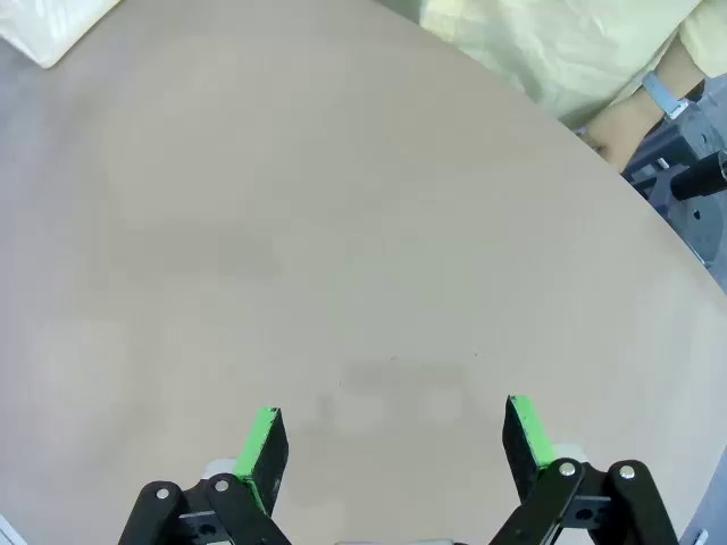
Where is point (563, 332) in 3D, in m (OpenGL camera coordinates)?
(0.160, -0.040, -0.298)

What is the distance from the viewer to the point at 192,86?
30.1cm

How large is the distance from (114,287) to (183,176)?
0.100 metres

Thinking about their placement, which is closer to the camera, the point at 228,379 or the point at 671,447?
the point at 228,379

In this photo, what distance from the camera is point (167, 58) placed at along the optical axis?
30.5 centimetres

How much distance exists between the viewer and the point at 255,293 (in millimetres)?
277

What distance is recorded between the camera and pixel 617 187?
1.087 feet

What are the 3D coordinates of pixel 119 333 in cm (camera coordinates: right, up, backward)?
(-17.8, -3.7, -26.2)

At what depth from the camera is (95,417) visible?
9.75 inches

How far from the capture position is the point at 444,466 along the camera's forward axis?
269 millimetres

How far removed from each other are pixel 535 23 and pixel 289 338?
0.373 m

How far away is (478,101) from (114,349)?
357 mm

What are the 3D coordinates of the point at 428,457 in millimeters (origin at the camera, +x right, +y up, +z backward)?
(46, -124, -270)

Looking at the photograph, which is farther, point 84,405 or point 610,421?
point 610,421

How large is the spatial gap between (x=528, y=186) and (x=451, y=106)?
3.71 inches

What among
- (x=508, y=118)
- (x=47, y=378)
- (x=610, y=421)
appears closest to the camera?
(x=47, y=378)

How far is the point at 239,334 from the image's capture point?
0.271 metres

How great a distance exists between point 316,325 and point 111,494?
208 millimetres

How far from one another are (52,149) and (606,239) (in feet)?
1.650

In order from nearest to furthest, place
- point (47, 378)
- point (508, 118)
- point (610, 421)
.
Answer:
point (47, 378) → point (610, 421) → point (508, 118)

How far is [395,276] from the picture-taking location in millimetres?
290

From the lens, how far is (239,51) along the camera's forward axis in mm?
311
